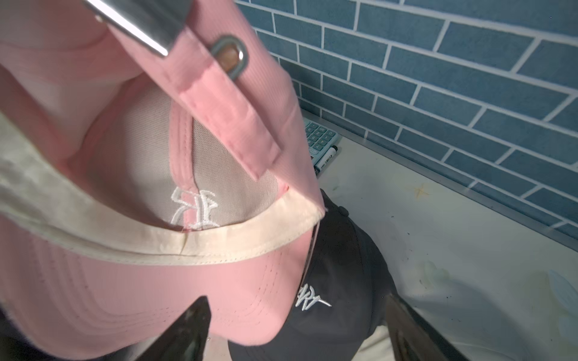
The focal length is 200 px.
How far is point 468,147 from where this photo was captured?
1.126ft

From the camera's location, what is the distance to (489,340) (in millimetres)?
261

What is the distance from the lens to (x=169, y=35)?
0.071 metres

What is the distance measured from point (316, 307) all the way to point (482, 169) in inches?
14.38

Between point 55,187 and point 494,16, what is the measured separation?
16.38 inches

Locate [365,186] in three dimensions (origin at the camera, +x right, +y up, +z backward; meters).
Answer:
(0.143, 0.000, -0.390)

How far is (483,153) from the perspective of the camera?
0.335 m

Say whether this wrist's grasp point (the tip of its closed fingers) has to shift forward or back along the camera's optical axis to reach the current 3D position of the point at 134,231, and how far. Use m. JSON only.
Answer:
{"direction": "forward", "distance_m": 0.043}

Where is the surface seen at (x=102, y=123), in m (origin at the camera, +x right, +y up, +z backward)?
(-0.113, 0.035, -0.121)

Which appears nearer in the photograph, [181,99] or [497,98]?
[181,99]

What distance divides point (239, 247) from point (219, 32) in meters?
0.130

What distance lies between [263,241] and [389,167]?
340 millimetres

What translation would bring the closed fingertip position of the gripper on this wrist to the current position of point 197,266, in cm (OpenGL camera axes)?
(-7.9, -1.1, -7.4)

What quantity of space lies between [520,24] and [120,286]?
46.0cm

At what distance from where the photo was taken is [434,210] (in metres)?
0.356

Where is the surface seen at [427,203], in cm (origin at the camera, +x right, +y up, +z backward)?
(24.3, -2.7, -36.4)

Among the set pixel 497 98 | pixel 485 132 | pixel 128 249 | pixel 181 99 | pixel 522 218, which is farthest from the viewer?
pixel 522 218

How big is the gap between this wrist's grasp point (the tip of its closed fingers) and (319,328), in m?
0.170

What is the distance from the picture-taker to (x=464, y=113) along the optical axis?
31.4cm

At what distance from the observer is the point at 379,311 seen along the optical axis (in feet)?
0.820

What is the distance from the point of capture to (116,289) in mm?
157

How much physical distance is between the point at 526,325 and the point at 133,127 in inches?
18.89

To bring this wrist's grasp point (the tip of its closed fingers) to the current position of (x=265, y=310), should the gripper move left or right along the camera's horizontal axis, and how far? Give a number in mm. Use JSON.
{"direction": "left", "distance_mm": 22}

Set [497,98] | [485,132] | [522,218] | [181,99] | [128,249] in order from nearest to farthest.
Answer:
1. [181,99]
2. [128,249]
3. [497,98]
4. [485,132]
5. [522,218]

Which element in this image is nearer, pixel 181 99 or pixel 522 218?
pixel 181 99

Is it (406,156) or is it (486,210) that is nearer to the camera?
(486,210)

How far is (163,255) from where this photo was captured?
0.152 m
